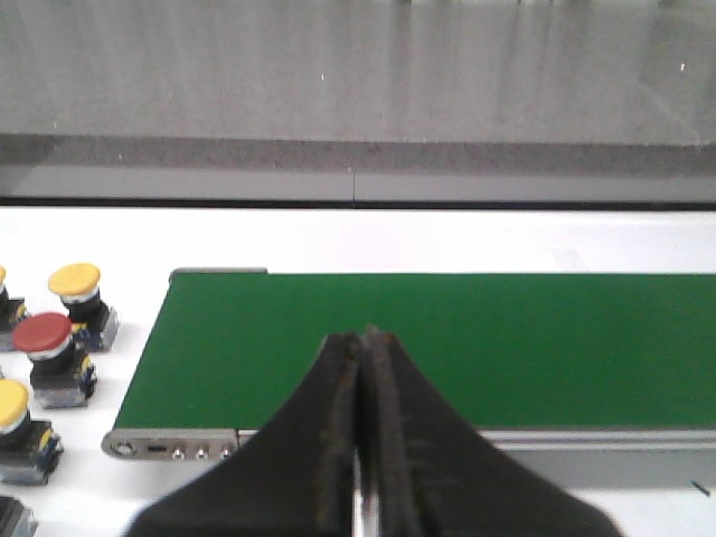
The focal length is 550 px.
Which of pixel (59, 261) and pixel (460, 477) is at the greater distance from the camera?
Options: pixel (59, 261) | pixel (460, 477)
pixel (59, 261)
Is pixel (6, 294) nearer than 1000 mm to the camera or not?
Options: No | Yes
Yes
Report the depth value at pixel (490, 451).
Options: 40 mm | 207 mm | 119 mm | 69 mm
69 mm
Say the depth of pixel (393, 238).
Options: 606 mm | 887 mm | 414 mm
606 mm
Give the depth of pixel (512, 163) relative to the camera.
Options: 613 mm | 299 mm
613 mm
Give me the depth of pixel (424, 284).
Options: 101 mm | 445 mm | 271 mm | 165 mm
445 mm
